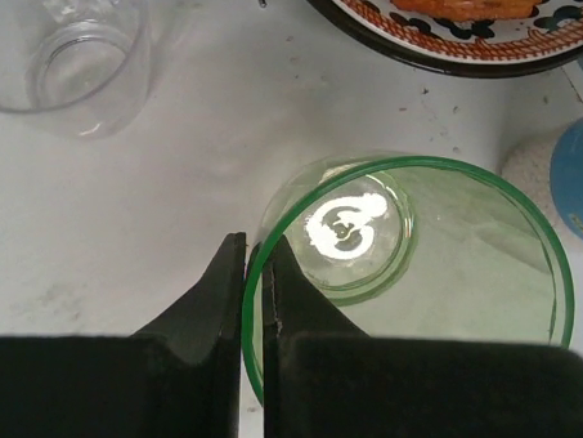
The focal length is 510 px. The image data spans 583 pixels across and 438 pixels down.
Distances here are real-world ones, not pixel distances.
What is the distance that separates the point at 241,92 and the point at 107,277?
107 mm

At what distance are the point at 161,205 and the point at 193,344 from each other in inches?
6.55

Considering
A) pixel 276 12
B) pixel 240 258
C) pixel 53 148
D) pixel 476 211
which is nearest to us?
pixel 240 258

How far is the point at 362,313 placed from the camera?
18.0 centimetres

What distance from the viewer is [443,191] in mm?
178

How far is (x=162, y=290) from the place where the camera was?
0.747 ft

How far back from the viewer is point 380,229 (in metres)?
0.183

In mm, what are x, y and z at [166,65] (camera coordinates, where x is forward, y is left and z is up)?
(237, 60, 74)

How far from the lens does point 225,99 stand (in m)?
0.240

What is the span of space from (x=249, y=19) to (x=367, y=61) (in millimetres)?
63

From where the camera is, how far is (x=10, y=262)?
8.60 inches

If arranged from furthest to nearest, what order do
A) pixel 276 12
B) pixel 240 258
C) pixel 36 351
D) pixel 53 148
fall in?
pixel 276 12 > pixel 53 148 > pixel 240 258 > pixel 36 351

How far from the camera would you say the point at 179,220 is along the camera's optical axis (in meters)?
0.231

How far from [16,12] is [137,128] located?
0.069m

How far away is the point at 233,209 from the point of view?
0.773 feet

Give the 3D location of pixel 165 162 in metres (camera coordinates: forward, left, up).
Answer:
(0.233, 0.059, 0.026)

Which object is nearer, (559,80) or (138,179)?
(138,179)

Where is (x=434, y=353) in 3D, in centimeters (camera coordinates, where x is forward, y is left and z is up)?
(3.4, -0.9, -0.9)

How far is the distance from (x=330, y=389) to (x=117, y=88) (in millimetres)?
162

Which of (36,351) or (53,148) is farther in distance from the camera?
(53,148)

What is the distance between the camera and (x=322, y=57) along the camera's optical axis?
0.816ft

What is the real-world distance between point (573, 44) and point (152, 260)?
203mm

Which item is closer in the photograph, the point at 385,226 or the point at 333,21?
the point at 385,226
